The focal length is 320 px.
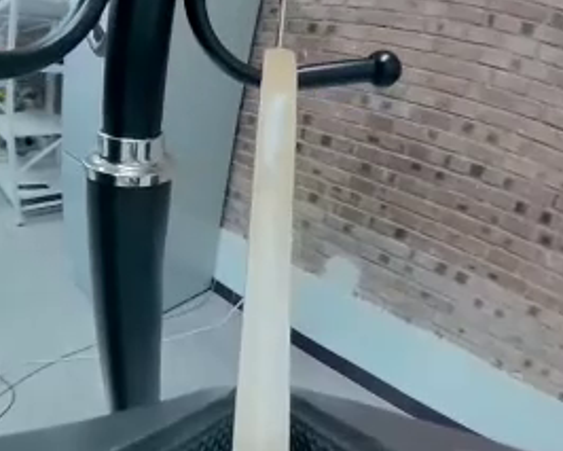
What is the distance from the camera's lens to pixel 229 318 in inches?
60.67

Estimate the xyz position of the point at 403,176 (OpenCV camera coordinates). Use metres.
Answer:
(0.432, -0.171, 1.090)

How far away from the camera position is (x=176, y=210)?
1.254m

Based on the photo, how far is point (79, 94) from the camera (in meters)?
1.033

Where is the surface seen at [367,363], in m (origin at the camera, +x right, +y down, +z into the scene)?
(0.377, 0.600, 1.317)

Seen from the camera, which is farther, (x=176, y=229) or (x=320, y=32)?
(x=176, y=229)

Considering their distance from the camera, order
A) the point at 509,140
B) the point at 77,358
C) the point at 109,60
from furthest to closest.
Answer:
the point at 77,358 > the point at 509,140 > the point at 109,60

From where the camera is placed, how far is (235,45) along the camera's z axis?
3.790 feet

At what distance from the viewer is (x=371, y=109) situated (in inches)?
42.82

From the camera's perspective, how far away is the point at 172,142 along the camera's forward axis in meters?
1.093

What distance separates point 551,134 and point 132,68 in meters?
1.135

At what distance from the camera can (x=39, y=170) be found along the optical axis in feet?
6.461

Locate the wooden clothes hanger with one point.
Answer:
[263,310]

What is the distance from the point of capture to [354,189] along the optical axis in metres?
1.201

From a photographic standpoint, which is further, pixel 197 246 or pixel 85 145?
pixel 197 246

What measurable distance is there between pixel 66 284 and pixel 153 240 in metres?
1.626

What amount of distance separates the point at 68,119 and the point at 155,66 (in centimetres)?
133.0

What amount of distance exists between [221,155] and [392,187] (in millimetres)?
735
